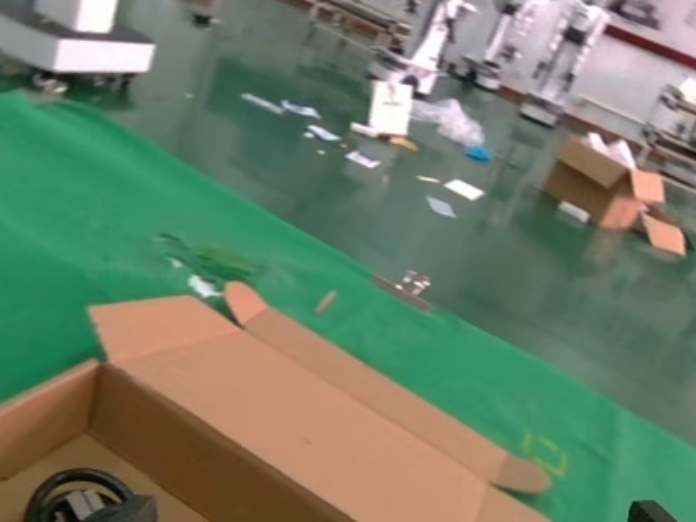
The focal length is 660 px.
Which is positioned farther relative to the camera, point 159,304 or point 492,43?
point 492,43

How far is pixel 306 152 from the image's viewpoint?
336.6cm

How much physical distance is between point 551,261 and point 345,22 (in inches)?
147.66

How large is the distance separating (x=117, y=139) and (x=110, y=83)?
2.45m

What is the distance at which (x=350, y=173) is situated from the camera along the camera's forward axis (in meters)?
3.34

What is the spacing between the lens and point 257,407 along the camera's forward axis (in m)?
0.42

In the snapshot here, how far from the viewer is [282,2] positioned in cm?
637.9

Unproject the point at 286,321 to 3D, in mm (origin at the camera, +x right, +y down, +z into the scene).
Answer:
(-53, 52, 576)

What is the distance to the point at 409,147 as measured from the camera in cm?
400.3

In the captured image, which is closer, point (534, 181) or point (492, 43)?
point (534, 181)

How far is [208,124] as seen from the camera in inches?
126.21

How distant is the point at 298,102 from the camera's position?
4.05m

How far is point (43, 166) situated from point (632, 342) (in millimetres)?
2694

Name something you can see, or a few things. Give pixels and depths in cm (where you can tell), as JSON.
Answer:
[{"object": "cord", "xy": [56, 500]}, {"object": "holed box", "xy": [301, 440], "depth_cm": 40.3}]

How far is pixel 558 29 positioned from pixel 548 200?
2.57m

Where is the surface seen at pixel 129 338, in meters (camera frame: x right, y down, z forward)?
(-0.136, 0.048, 0.415)

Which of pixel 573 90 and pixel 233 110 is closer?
pixel 233 110

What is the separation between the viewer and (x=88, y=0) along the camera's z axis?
8.738 feet
